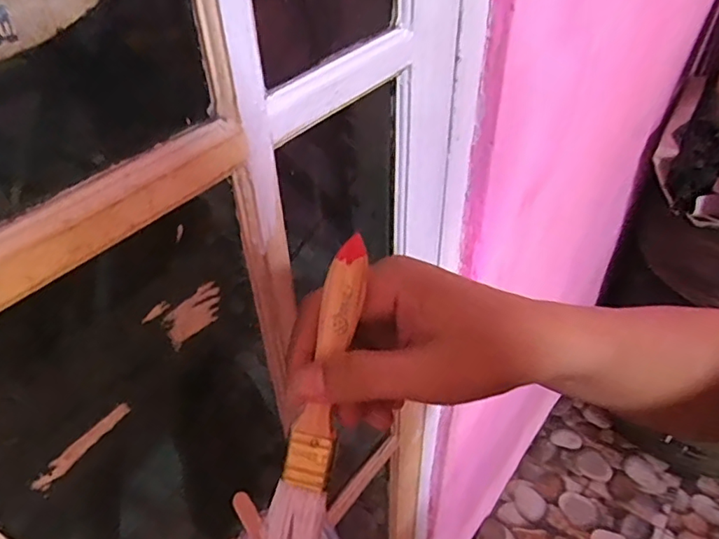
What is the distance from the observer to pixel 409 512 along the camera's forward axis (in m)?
0.984

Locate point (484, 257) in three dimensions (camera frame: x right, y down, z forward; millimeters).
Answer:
(299, -30, 1335)

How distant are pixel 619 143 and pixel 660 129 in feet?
0.395

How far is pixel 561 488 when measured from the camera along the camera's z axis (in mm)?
1574

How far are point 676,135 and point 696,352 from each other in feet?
3.254

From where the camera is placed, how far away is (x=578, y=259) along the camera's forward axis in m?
1.348

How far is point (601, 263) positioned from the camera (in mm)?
1362

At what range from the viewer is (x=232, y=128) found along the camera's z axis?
0.265 m

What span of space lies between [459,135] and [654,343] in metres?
0.235

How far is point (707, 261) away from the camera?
122.1cm

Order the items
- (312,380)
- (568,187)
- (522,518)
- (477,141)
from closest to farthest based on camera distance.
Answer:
1. (312,380)
2. (477,141)
3. (568,187)
4. (522,518)

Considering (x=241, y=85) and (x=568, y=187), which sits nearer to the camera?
(x=241, y=85)

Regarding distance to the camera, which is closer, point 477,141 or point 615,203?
point 477,141

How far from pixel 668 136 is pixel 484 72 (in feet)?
3.039

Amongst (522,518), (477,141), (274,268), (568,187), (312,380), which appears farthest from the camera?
(522,518)

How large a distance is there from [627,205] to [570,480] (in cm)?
80.6

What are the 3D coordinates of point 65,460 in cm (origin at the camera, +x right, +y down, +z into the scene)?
(-15.1, 9.8, 27.7)

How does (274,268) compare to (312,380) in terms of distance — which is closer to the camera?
(312,380)

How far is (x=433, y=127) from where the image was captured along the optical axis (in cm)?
42.7

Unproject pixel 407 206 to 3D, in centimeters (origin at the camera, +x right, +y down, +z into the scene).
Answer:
(3.8, -5.1, 44.9)

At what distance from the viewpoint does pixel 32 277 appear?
0.211 metres

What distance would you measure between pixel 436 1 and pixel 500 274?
1052 millimetres

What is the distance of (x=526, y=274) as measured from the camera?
4.486 ft
